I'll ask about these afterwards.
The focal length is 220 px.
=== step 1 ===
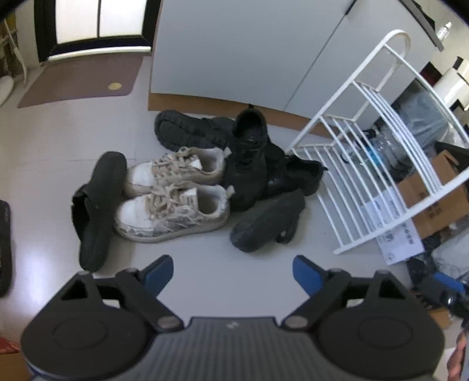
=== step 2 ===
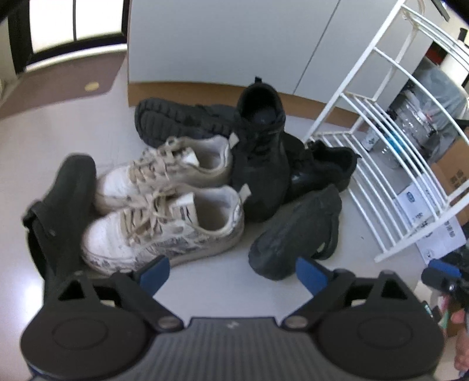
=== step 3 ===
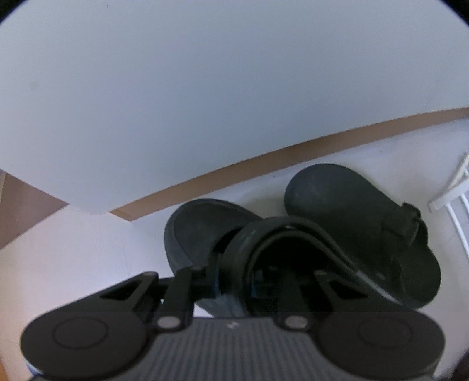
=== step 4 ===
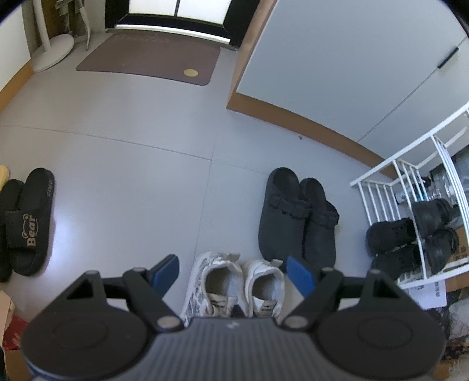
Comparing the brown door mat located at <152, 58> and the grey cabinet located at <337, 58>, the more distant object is the brown door mat.
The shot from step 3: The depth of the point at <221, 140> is 195 mm.
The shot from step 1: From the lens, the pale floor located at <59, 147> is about 469 mm away.
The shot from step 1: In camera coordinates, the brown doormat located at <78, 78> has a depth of 612 mm.
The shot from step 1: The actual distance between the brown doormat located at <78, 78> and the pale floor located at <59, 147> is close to 404 mm.
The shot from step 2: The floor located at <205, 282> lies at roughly 318 mm from the camera.
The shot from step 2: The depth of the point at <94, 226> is 265 mm.
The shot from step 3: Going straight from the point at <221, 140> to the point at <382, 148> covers 292 mm.
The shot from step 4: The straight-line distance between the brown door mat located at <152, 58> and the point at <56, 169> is 516 mm.
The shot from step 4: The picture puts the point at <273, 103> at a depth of 564 mm.
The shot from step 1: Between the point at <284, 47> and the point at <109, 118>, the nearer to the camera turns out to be the point at <284, 47>.
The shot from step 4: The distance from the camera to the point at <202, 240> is 458 mm.
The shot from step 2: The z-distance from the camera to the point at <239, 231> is 331 mm.
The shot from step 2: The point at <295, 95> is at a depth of 559 mm.
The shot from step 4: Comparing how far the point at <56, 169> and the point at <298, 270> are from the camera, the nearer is the point at <298, 270>.
